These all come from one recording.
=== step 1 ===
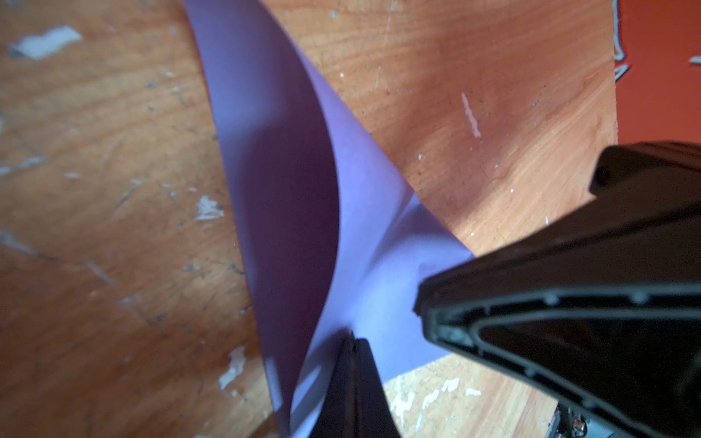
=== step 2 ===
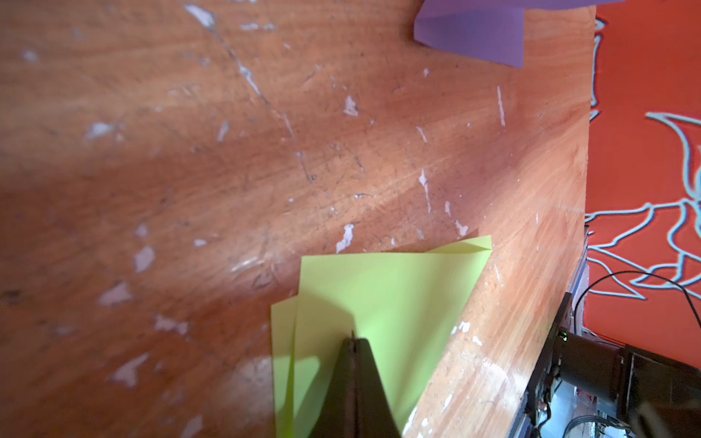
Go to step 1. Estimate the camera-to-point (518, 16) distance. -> Close to 17.0 cm.
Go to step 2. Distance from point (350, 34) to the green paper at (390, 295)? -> About 9.7 cm, straight-line.
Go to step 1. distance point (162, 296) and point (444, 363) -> That's roughly 13.7 cm.
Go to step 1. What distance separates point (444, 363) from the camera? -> Looks like 13.7 cm.
